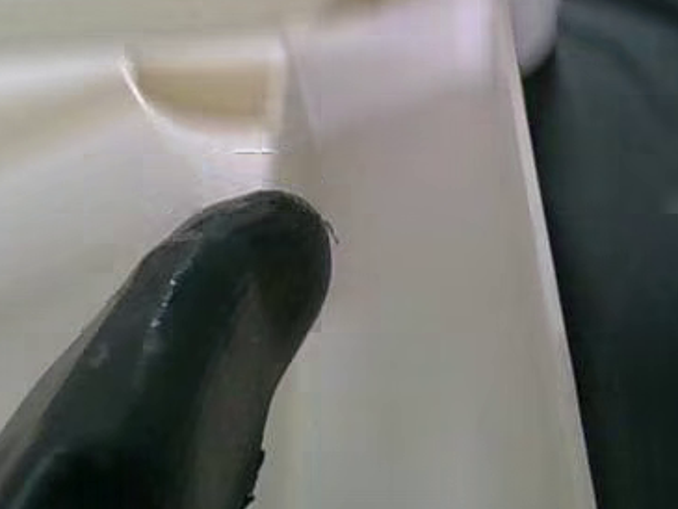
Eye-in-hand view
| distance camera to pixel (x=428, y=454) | 18.3 centimetres |
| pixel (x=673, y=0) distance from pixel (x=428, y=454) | 19.7 centimetres |
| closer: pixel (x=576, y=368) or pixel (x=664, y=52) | pixel (x=576, y=368) |
